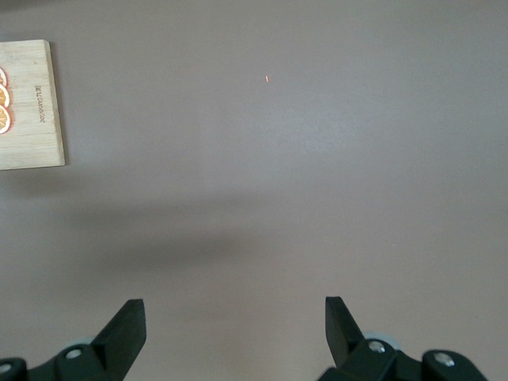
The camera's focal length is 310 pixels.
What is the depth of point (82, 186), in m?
0.616
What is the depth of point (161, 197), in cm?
61.5
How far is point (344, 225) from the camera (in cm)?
61.1
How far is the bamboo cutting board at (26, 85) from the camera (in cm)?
58.3
